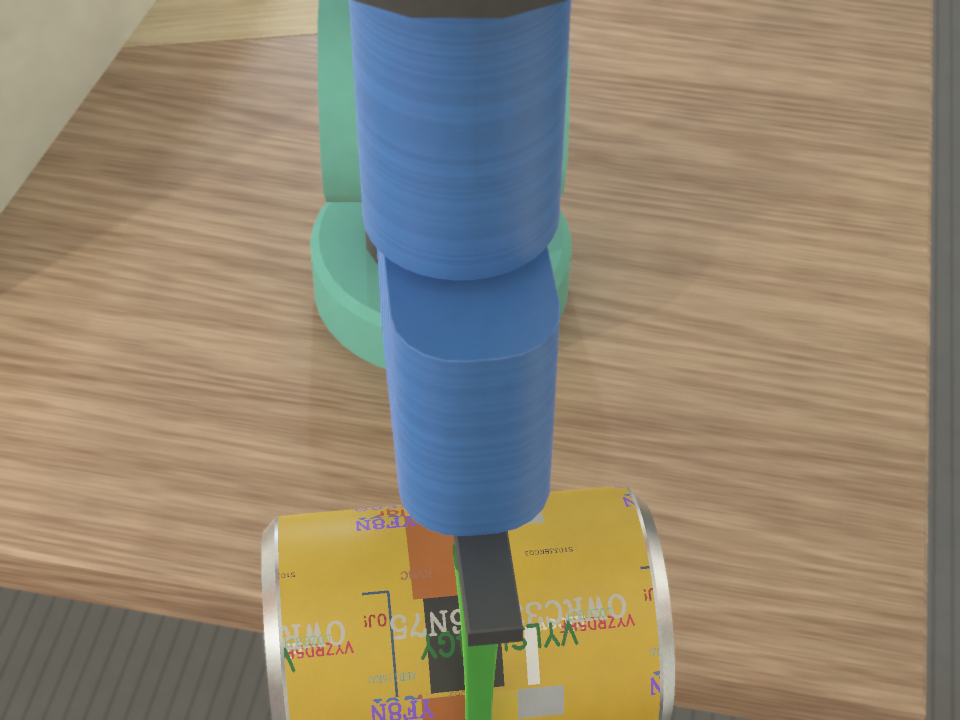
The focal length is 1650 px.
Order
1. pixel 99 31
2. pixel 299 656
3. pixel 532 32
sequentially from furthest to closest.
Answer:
pixel 99 31 > pixel 299 656 > pixel 532 32

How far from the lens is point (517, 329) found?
337mm

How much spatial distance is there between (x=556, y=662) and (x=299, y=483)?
0.28 metres

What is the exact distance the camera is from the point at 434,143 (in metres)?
0.32

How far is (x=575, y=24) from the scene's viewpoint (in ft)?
3.00

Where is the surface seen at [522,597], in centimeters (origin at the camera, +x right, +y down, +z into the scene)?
(1.1, 6.4, 44.3)

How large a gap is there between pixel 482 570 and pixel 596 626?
84 millimetres

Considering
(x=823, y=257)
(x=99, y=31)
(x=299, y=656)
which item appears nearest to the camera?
(x=299, y=656)

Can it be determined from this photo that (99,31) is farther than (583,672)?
Yes

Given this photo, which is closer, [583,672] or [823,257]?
[583,672]

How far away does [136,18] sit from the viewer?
0.90 m

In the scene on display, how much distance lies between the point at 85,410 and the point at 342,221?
0.470 feet

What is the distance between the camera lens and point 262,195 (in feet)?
2.68

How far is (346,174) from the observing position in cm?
66.2

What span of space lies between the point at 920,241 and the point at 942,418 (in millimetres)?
863

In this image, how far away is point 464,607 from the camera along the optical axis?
1.188 ft

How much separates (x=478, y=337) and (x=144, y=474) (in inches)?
15.54

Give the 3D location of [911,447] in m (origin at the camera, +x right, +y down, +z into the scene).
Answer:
(0.188, 0.038, 0.719)

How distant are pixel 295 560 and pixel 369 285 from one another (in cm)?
29.5

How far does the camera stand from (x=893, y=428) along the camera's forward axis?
0.73 metres

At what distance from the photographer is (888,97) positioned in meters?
0.88

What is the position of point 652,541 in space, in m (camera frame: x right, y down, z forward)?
(0.048, 0.050, 0.454)
